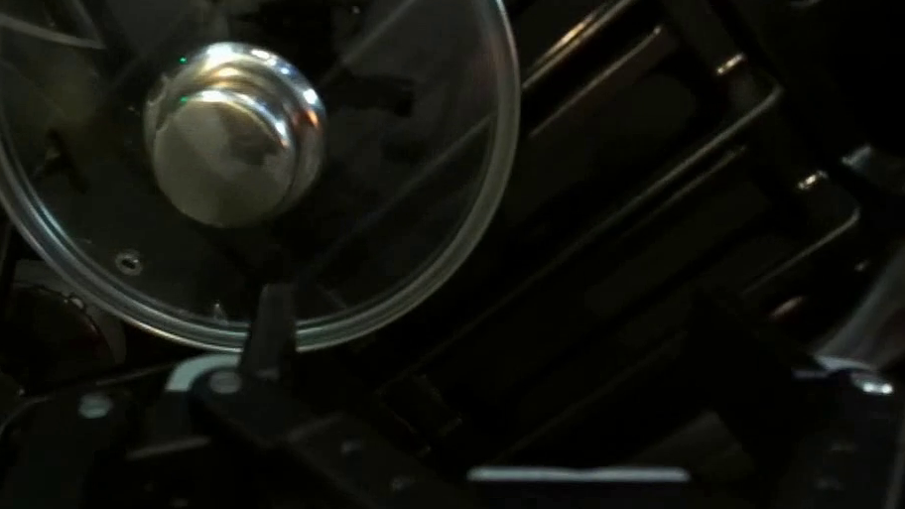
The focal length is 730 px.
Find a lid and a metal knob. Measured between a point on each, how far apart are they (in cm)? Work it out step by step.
Lid: pixel (242, 65), depth ≈ 22.7 cm
Metal knob: pixel (233, 110), depth ≈ 21.2 cm
Offset across the image ≈ 1.7 cm
Depth offset = 22.7 - 21.2 = 1.5 cm
Total distance = √(offset across the image² + depth offset²) = √(1.7² + 1.5²) = 2.3 cm
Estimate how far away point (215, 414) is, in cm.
10.7
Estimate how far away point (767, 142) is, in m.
0.297
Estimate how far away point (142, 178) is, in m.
0.296
